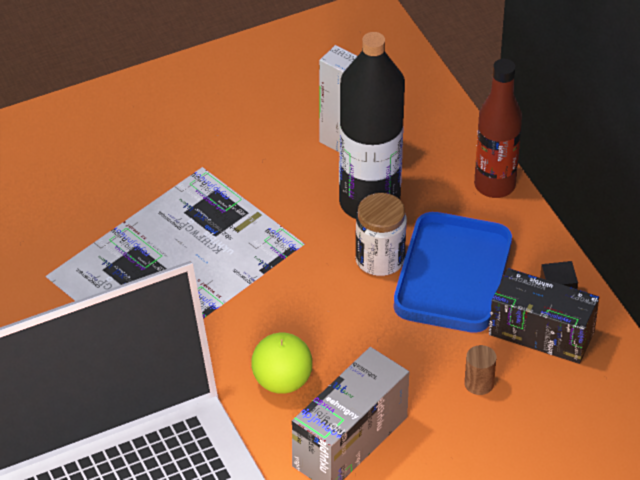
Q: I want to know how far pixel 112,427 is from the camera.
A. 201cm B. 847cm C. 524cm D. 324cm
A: D
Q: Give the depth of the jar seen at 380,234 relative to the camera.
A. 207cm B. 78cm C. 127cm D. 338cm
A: D
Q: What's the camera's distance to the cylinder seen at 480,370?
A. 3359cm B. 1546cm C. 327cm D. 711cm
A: C
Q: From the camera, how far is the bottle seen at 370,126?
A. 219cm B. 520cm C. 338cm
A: C
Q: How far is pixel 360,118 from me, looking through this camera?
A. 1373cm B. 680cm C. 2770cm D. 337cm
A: D
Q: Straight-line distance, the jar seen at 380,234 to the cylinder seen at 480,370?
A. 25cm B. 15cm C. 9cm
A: A
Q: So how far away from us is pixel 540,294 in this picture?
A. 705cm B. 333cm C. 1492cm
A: B
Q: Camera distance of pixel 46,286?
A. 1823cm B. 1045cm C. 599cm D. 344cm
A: D
